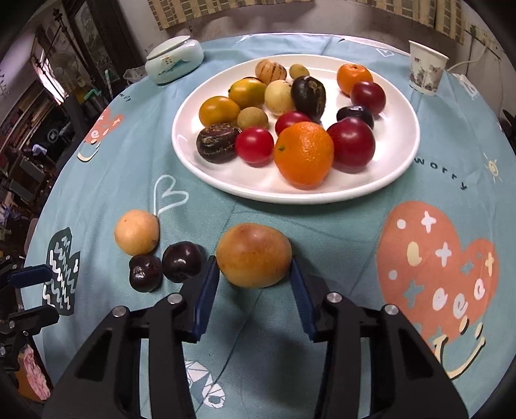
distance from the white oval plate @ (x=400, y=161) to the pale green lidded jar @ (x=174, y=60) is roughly 42 cm
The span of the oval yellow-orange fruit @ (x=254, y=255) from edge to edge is 4 cm.
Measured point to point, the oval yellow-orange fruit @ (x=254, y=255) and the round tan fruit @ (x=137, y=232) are 10 cm apart.
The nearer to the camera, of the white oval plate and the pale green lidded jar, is the white oval plate.
